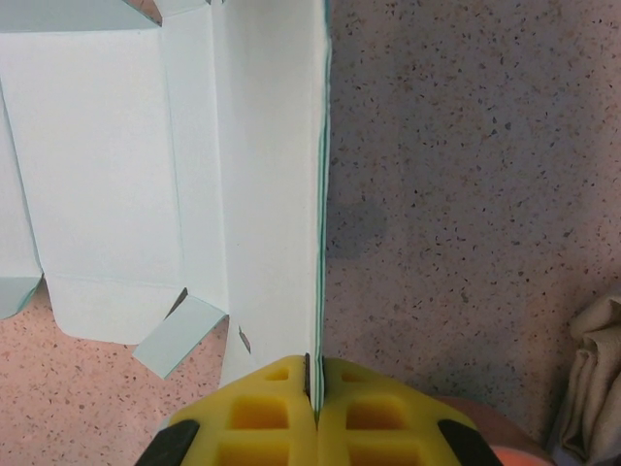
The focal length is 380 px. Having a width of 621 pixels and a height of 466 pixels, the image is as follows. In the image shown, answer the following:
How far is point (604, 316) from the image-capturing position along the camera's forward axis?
0.21 meters

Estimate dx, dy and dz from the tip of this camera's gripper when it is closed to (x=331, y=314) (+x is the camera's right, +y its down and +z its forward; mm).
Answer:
(11, 15, 153)

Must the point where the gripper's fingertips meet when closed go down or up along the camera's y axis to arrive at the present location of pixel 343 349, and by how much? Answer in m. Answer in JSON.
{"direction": "down", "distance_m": 0.040}

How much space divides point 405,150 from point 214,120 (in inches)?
4.40

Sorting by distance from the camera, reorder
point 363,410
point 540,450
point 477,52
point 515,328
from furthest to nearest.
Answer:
point 515,328 > point 477,52 > point 540,450 > point 363,410

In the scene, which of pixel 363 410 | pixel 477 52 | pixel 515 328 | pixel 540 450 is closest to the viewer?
pixel 363 410

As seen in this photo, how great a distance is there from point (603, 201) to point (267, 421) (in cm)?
25.4

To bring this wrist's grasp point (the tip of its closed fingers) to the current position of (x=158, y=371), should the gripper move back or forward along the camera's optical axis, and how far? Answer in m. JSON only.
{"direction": "forward", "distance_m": 0.092}

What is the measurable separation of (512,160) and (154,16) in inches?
8.63

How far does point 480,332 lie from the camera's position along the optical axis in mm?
247

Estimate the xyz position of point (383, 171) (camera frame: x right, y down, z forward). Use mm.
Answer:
(44, -40, 231)

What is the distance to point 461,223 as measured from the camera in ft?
0.77

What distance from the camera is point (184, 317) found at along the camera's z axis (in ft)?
0.71

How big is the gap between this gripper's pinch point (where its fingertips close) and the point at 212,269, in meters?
0.14

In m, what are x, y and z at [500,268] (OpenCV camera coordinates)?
(0.120, 0.020, 0.240)

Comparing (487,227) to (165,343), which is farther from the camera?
(487,227)

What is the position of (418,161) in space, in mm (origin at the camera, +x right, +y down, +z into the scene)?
(65, -46, 230)

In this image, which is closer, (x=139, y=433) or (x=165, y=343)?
(x=165, y=343)

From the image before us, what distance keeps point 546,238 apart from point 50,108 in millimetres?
304

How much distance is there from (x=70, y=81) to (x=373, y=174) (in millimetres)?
178

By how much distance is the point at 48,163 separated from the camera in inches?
8.59

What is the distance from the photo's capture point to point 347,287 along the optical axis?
0.799ft

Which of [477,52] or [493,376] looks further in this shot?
[493,376]

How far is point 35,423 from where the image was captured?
0.853ft

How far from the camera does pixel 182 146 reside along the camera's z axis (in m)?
0.21

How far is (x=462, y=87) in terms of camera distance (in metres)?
0.22

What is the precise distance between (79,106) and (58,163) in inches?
1.40
